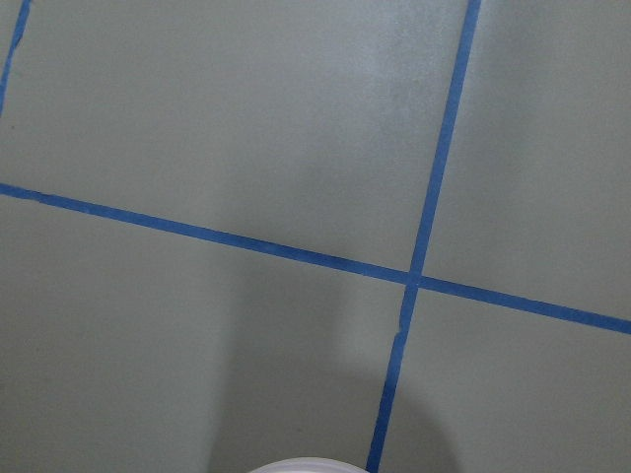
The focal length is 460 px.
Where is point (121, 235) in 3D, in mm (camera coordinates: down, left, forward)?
(0, 171, 400)

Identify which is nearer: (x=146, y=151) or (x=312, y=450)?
(x=312, y=450)

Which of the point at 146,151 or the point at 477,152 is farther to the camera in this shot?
the point at 146,151

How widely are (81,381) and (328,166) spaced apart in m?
0.284

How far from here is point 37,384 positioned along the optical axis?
0.400 metres

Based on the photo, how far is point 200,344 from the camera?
0.385 meters

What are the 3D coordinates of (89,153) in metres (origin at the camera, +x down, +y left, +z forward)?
(-0.073, 0.204, 0.408)

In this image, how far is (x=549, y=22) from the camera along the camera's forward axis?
369 millimetres

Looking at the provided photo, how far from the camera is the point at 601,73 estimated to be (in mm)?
361

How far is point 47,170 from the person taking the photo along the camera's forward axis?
411 millimetres

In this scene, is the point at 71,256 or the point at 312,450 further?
the point at 71,256

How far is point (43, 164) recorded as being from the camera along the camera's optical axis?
41.2 centimetres

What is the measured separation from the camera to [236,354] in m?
0.382

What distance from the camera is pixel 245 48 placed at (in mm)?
397

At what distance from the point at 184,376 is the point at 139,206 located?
152 mm

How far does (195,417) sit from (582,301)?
325 mm

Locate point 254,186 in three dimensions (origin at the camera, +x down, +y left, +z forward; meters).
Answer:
(-0.041, 0.053, 0.389)

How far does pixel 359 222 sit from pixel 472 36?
179 mm

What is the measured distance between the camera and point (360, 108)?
382 mm

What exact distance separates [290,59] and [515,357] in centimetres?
30.6

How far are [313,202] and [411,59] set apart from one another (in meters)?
0.145
